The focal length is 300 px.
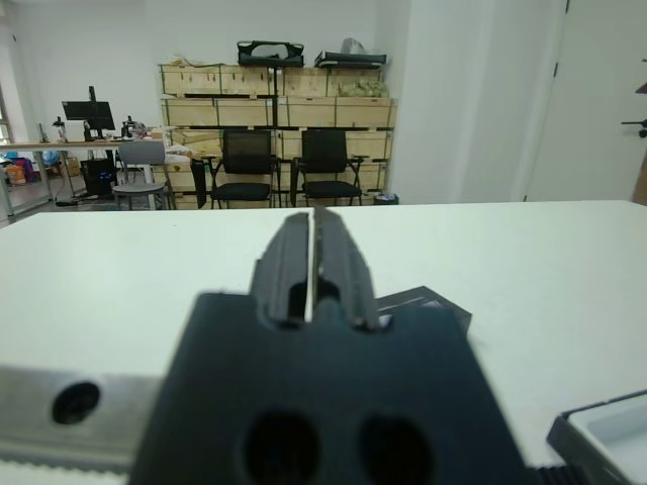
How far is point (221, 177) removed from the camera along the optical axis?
278.2 centimetres

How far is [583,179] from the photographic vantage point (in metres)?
2.00

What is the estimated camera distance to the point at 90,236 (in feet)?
1.61

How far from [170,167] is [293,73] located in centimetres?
138.5

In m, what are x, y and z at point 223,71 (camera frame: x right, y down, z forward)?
(-0.760, -1.559, 2.673)

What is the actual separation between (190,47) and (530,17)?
2873 millimetres

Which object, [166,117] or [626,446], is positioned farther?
[166,117]

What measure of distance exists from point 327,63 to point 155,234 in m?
2.67

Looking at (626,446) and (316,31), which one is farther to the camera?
(316,31)

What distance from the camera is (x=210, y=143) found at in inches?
111.42

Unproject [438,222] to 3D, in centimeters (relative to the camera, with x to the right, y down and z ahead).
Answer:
(25.0, -4.2, 57.5)

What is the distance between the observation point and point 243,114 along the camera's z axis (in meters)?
2.79

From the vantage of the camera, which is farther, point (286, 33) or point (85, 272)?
point (286, 33)

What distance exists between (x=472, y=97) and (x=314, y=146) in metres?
1.30

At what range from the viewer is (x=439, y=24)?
2226 mm

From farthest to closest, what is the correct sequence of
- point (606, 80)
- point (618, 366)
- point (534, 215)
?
point (606, 80), point (534, 215), point (618, 366)

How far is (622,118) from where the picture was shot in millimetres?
1738

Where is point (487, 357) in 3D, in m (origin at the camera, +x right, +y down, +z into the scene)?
(0.141, 0.089, 0.234)

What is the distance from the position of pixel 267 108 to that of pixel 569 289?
284.9cm

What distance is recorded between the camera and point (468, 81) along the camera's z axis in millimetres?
2304

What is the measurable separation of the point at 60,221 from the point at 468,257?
2.352ft

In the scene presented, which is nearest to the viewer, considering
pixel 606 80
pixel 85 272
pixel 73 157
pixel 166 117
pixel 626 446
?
pixel 626 446

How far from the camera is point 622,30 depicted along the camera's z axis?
1.66m
